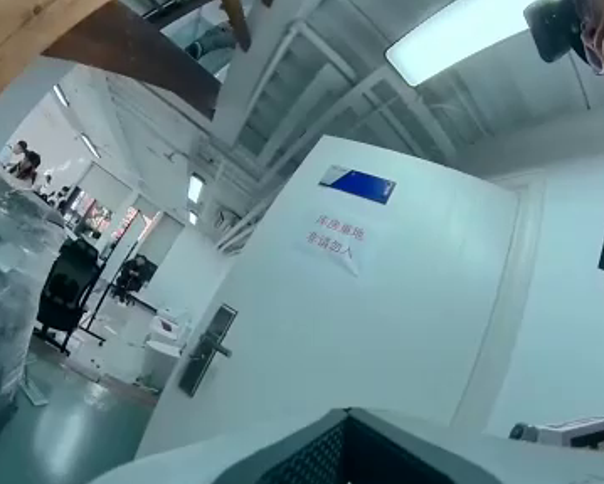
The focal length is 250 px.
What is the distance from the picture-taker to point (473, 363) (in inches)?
22.39

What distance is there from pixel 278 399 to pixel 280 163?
188.1cm

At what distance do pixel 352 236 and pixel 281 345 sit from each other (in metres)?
0.438

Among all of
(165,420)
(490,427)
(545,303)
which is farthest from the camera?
(165,420)

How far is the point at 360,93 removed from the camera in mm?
1201

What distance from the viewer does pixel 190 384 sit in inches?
29.72

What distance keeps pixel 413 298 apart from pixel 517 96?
116.2cm

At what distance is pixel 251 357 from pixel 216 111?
2.000 meters

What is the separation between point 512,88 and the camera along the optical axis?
3.013 ft

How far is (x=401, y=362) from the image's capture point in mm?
632

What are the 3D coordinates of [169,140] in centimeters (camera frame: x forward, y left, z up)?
(316.4, 171.9, 134.9)

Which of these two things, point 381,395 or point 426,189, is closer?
point 381,395

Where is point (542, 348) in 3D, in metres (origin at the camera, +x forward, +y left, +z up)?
(0.449, -0.627, -0.256)

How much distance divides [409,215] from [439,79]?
84.6 cm

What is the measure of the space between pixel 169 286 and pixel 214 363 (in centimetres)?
523.9

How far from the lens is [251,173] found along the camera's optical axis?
8.294 ft

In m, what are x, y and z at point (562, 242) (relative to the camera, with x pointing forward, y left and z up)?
(0.560, -0.803, 0.037)

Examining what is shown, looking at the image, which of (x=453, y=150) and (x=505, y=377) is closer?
(x=505, y=377)

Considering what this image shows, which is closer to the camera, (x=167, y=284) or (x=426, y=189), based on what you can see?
(x=426, y=189)

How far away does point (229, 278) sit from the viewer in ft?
3.038

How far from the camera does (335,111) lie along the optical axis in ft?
4.512

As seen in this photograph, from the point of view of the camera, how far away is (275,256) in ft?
3.005

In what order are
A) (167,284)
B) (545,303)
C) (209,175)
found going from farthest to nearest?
(167,284)
(209,175)
(545,303)
